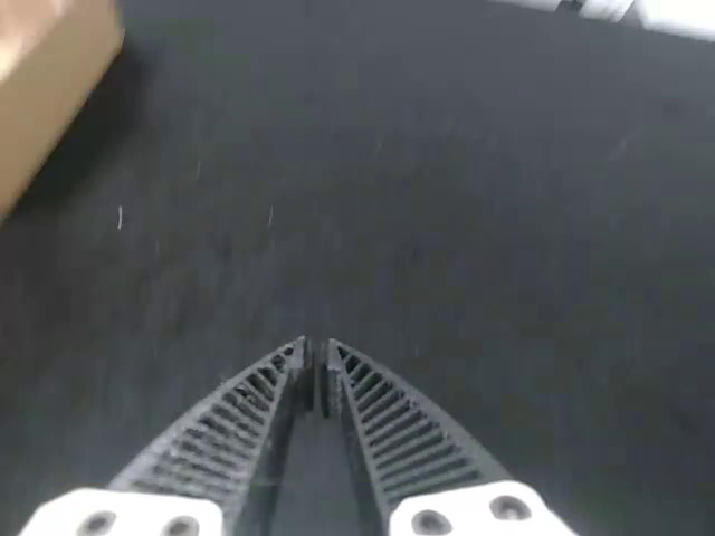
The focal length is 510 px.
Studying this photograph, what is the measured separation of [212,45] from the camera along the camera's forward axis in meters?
0.295

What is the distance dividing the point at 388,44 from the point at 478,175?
0.364ft

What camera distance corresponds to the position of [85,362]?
191mm

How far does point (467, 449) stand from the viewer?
89 mm

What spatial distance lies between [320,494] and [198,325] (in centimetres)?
7.9

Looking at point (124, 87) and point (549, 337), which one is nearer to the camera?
point (549, 337)

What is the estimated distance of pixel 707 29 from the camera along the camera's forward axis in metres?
0.345

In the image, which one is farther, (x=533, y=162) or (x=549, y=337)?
(x=533, y=162)

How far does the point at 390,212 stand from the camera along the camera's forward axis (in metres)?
0.240

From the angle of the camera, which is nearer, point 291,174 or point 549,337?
point 549,337

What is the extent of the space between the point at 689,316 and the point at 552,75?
16.1 centimetres

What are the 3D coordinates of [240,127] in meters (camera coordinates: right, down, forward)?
(-0.057, -0.070, 0.262)

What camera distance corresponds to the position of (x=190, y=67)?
0.930 ft

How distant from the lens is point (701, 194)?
26.1 centimetres

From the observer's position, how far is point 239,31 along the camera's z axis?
11.95 inches

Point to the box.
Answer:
(49, 83)

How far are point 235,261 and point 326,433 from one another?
0.271 feet

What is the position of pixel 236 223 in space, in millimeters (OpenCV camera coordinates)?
(-52, -18, 229)
